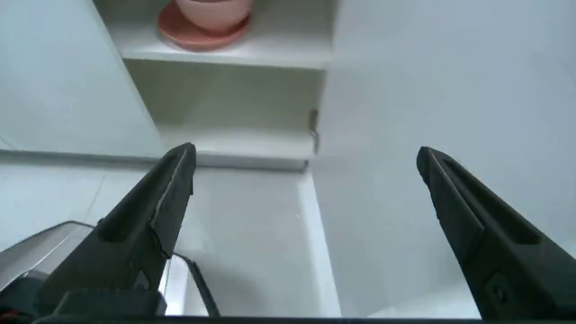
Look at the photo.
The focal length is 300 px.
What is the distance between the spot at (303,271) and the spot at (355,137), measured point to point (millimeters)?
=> Estimated: 423 millimeters.
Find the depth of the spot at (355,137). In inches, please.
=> Estimated at 16.6 inches.
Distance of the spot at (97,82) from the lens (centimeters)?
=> The depth is 54.2 centimeters.
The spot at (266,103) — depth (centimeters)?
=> That's 82.3 centimeters.
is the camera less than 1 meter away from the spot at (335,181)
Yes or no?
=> yes
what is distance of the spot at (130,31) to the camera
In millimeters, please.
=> That's 533 millimeters.
